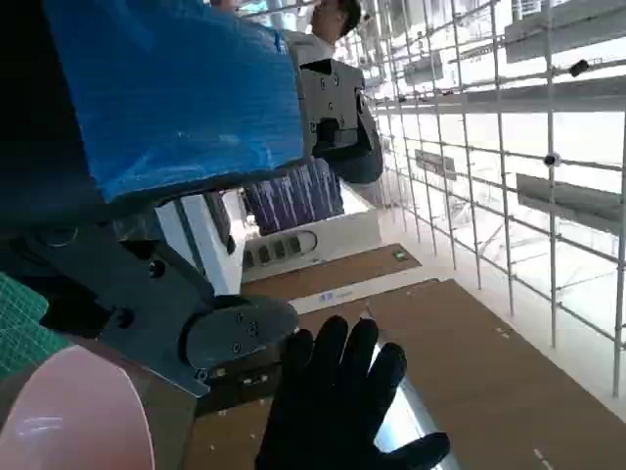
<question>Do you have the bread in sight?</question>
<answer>no</answer>
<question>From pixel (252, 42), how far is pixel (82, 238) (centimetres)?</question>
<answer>4.2 cm</answer>
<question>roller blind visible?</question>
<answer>no</answer>
